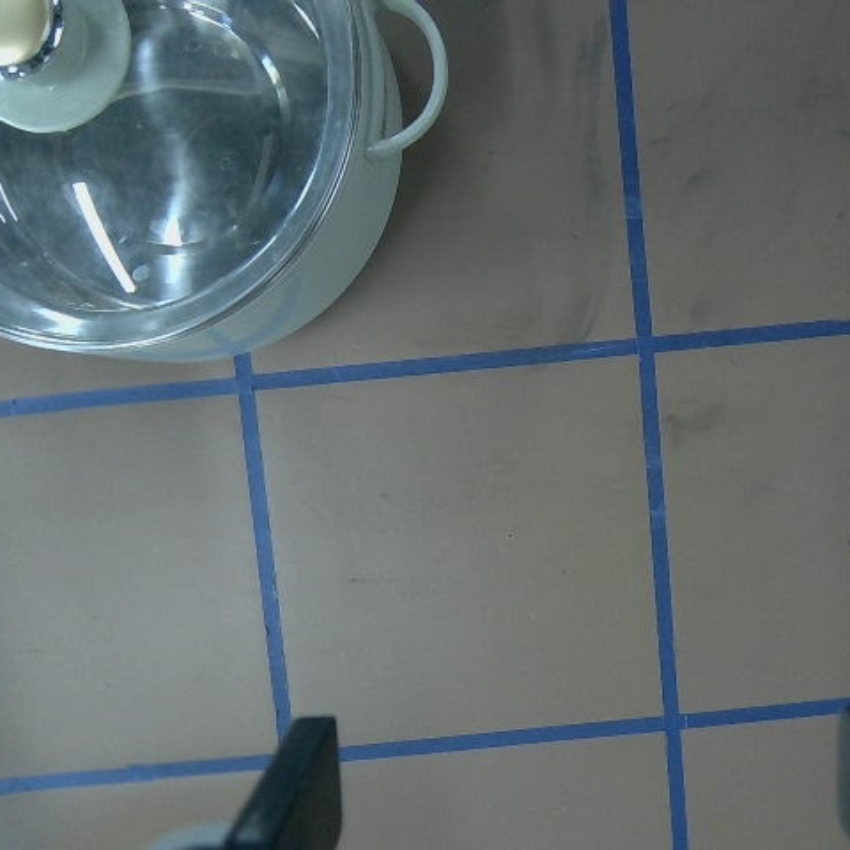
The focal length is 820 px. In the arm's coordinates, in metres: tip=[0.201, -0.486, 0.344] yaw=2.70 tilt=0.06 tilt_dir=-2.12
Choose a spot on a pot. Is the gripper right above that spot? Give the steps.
Pot: at (176, 167)
Spot straight below the gripper: (539, 498)
Gap right in the picture ≈ -0.186 m
Gap up in the picture ≈ 0.184 m
Picture right, in the arm's axes = (cos(yaw), sin(yaw)) = (cos(2.70), sin(2.70)) = (-0.904, 0.427)
Picture up, in the arm's axes = (-sin(yaw), cos(yaw)) = (-0.427, -0.904)
Move = gap right · picture right + gap up · picture up = -0.186 · (-0.904, 0.427) + 0.184 · (-0.427, -0.904) = (0.090, -0.246) m
Goal = tip + move = (0.201, -0.486) + (0.090, -0.246) = (0.291, -0.732) m
Distance to move = √(0.090² + (-0.246)²) = 0.262 m
Lined up (within 0.02 m)? 0.262 ≥ 0.02, so no
